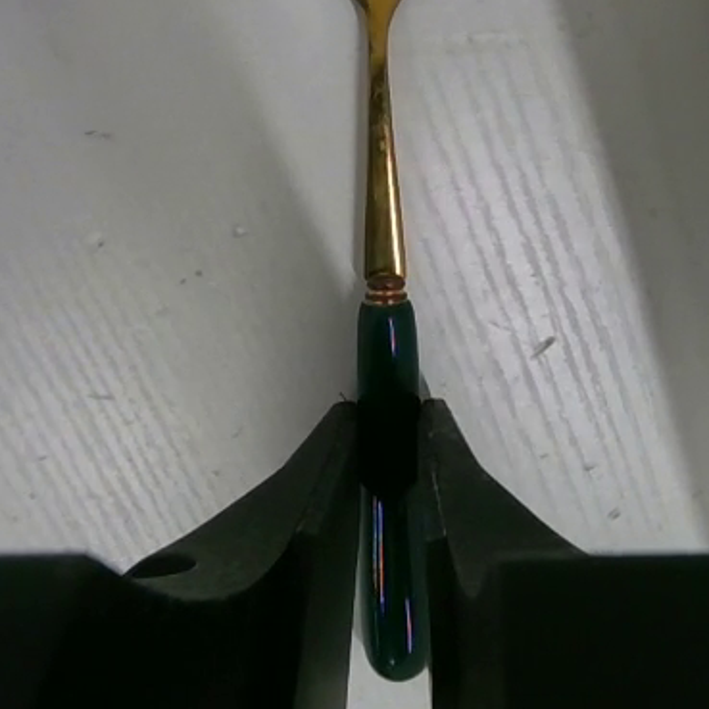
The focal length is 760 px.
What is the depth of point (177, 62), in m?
0.13
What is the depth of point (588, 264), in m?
0.15
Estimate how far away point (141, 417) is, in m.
0.14
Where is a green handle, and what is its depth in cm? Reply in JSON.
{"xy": [391, 525], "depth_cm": 14.3}
